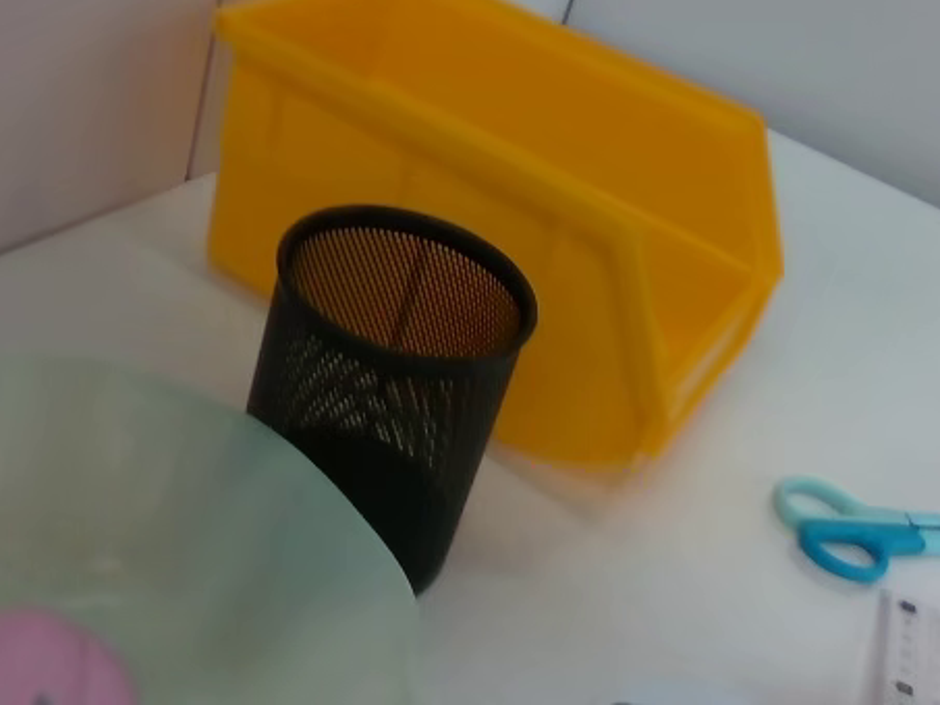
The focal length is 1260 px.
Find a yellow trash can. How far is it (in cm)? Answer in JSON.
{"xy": [638, 312], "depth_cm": 43.1}
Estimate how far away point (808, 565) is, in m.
0.482
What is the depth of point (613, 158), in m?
0.558
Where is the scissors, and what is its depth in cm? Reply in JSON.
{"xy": [887, 533], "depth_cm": 49.8}
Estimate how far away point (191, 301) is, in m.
0.532
